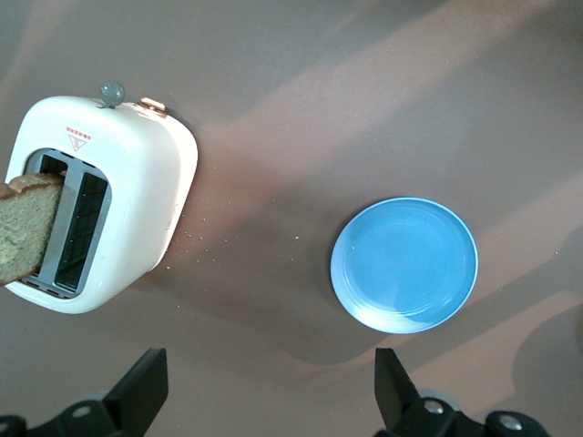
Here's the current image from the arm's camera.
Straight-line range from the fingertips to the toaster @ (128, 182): 9.7 inches.
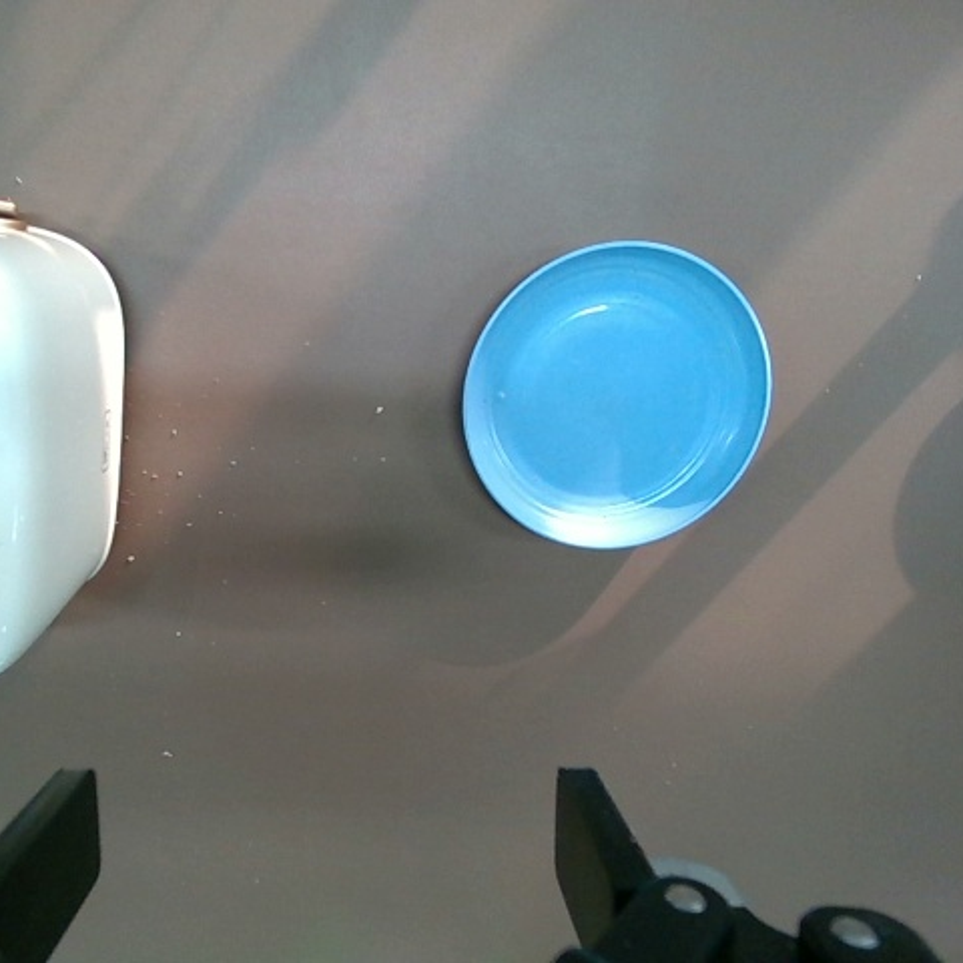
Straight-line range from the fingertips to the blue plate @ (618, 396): 16.1 inches.
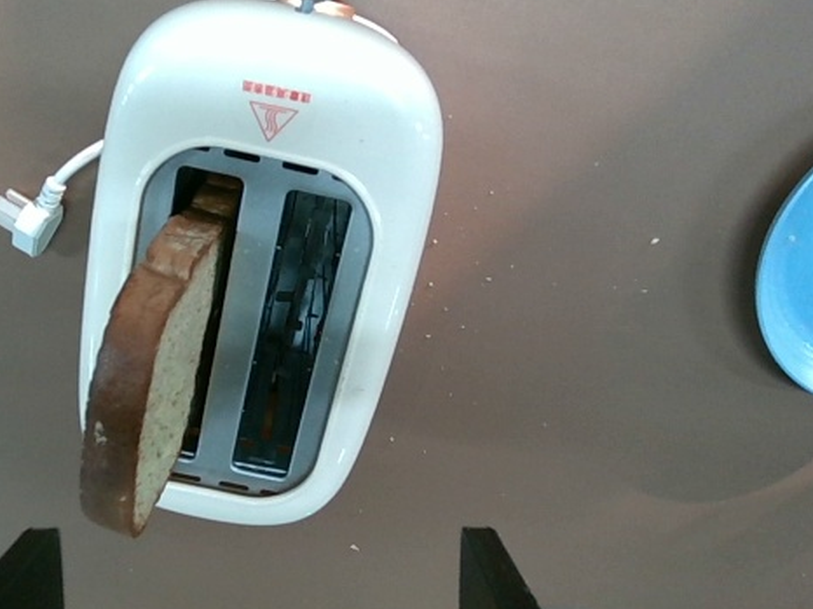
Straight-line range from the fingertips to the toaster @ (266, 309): 4.8 inches.
